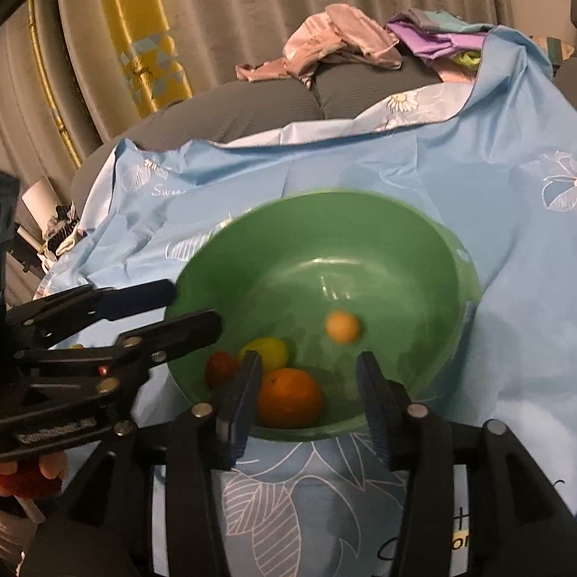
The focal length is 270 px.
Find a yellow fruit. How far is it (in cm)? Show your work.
Location: (271, 349)
Edge pixels: (246, 345), (287, 363)
Apparent size = √((287 - 246)² + (363 - 345)²) = 45 px
True size ≈ 3.4 cm
Depth = focal length × true size / apparent size = 270 × 3.4 / 45 = 20.4 cm
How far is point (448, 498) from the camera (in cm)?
4.2
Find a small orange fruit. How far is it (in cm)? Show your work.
Location: (341, 323)
Edge pixels: (325, 327), (360, 327)
Apparent size = 360 - 325 = 35 px
True size ≈ 2.7 cm
Depth = focal length × true size / apparent size = 270 × 2.7 / 35 = 20.8 cm
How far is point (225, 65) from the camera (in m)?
0.686
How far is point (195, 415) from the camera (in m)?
0.072
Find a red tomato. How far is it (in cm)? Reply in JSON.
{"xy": [222, 365], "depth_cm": 17.1}
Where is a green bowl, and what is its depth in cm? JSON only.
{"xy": [301, 257], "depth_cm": 26.9}
